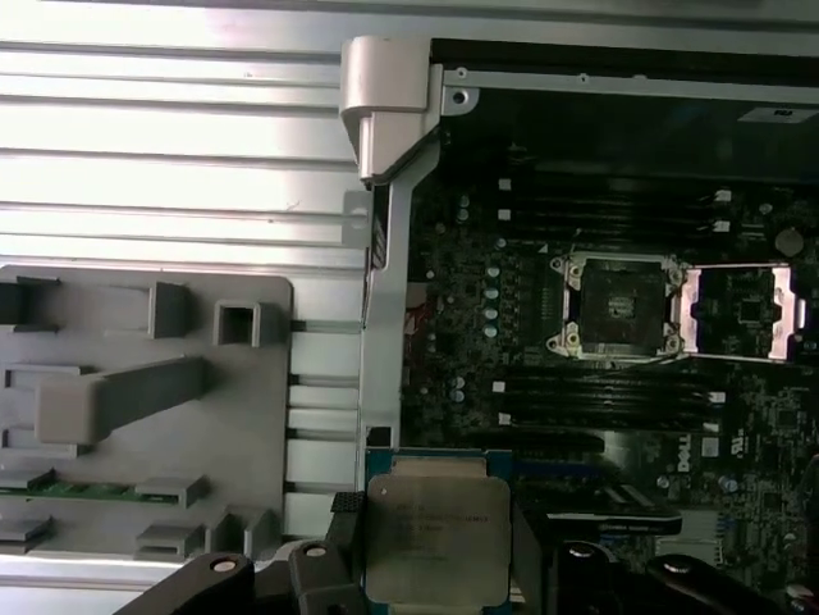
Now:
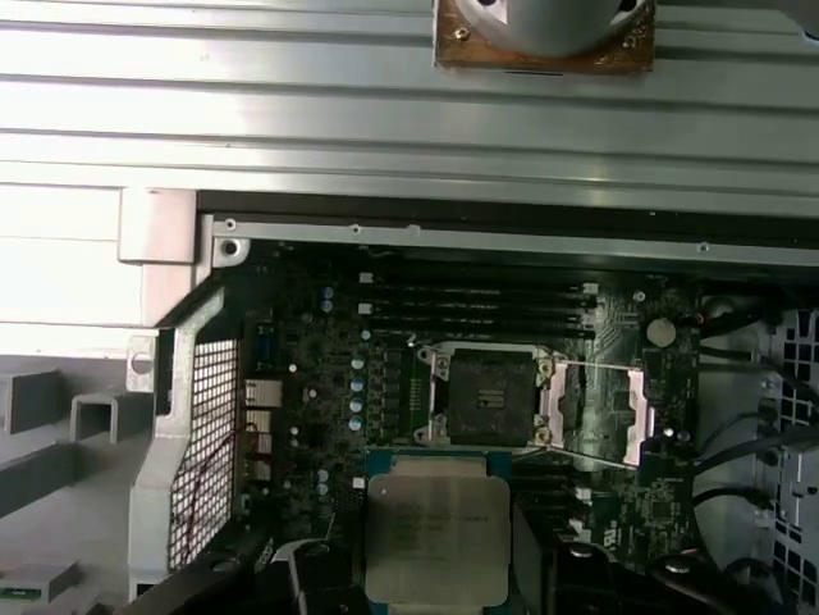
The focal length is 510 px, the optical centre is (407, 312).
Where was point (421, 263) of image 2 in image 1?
[553, 175]
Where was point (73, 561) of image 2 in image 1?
[201, 475]
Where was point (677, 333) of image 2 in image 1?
[804, 244]
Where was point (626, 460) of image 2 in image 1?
[771, 355]
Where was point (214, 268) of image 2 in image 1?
[442, 116]
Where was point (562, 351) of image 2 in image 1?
[690, 262]
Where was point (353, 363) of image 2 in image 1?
[489, 271]
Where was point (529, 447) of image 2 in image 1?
[658, 356]
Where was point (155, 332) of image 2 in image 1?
[369, 189]
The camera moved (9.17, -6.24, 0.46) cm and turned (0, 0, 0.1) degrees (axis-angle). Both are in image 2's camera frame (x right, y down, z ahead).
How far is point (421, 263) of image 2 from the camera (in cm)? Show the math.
In image 1: (553, 175)
Lens distortion: small
With the camera's turn undone = (553, 175) rotated by (0, 0, -0.1) degrees = (553, 175)
Shift in x = 553 - 421 = 132 px
Pixels from centre = 553 - 407 = 146 px
Depth = (focal length · move right - pixels from centre · move ahead) / shift = (510 · 9.17 - 146 · 0.46) / 132 = (4676.7 - 67.16) / 132 = 4609.54 / 132 = 34.9 cm
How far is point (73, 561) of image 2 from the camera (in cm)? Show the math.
In image 1: (201, 475)
Lens distortion: small
With the camera's turn undone = (201, 475) rotated by (0, 0, -0.1) degrees = (201, 475)
Shift in x = 201 - 73 = 128 px
Pixels from centre = 201 - 407 = -206 px
Depth = (focal length · move right - pixels from centre · move ahead) / shift = (510 · 9.17 - (-206) · 0.46) / 128 = (4676.7 - (-94.76)) / 128 = 4771.46 / 128 = 37.3 cm
